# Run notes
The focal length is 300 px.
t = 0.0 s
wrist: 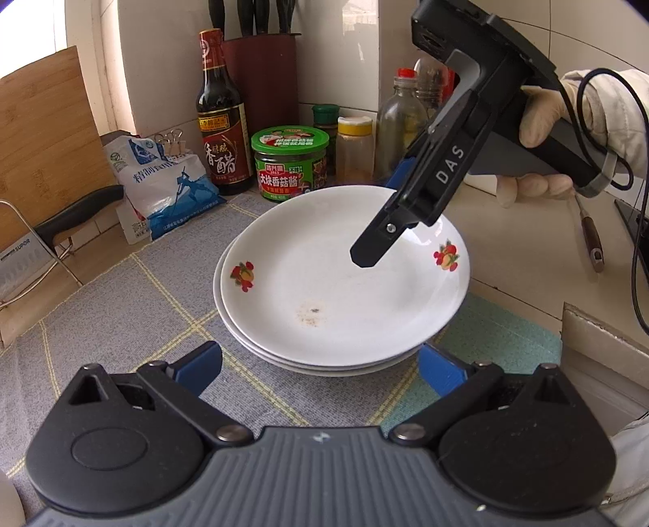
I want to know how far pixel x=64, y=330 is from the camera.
~0.224 metres
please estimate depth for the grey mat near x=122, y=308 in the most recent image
~0.249 metres
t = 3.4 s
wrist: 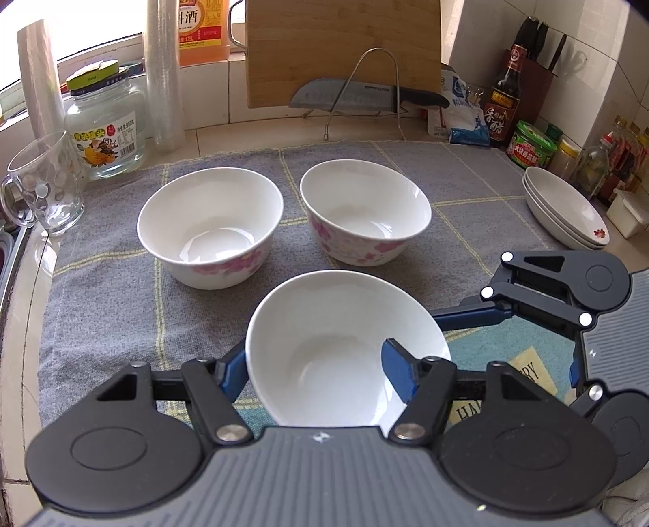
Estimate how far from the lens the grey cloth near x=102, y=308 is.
~0.195 metres
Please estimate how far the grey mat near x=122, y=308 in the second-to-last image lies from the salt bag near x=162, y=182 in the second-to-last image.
~0.169 metres
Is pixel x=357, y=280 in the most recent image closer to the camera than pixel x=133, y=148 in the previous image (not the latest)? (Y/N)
Y
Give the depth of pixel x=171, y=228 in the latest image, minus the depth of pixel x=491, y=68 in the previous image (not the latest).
0.106 metres
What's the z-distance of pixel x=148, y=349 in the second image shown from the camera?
~0.175 metres
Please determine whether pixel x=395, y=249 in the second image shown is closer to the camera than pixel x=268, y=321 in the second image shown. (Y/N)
N
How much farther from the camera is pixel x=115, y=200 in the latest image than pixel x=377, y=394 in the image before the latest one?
0.089 metres
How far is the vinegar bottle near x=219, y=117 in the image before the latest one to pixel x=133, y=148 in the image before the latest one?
~0.123 metres
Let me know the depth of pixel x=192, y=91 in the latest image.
~0.361 metres
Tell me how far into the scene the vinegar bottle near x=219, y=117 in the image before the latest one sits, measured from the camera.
~0.340 metres
